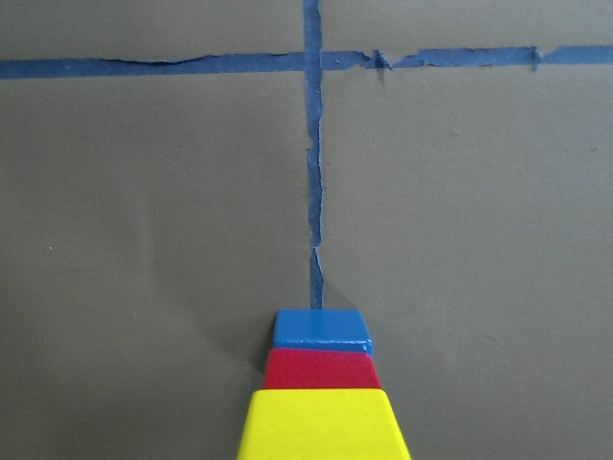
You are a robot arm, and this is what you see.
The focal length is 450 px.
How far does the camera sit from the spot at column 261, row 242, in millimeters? 262 mm
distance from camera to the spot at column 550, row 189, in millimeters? 261 mm
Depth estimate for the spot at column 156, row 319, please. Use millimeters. 267 mm
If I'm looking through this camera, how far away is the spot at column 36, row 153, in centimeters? 25 cm
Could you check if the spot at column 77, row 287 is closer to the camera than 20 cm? No
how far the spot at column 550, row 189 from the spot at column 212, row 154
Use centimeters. 20 cm
